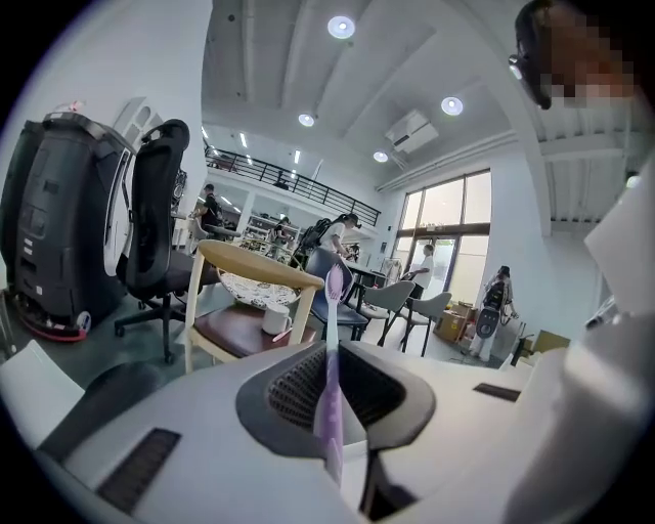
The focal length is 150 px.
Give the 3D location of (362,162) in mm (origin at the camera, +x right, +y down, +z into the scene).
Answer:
(1431, -4457, 5949)

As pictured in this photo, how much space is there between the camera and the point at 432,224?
440.0 centimetres

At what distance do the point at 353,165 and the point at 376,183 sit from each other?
1.330 meters

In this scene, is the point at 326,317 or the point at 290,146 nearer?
the point at 326,317

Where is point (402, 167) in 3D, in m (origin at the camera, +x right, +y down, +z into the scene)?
(2.831, -3.784, 5.121)

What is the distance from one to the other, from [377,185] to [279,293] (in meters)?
7.213

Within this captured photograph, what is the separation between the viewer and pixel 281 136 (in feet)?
16.143

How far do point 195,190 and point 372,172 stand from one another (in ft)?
21.556

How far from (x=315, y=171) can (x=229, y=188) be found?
11.589 ft

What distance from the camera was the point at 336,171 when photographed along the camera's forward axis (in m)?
5.912

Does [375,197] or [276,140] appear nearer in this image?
[276,140]

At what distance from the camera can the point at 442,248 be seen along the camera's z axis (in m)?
3.958

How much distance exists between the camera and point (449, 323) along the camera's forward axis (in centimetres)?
237.4

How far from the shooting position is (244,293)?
677 millimetres

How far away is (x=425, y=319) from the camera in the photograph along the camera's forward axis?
1.554m

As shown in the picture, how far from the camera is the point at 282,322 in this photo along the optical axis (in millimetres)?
519

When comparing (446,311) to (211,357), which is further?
(446,311)

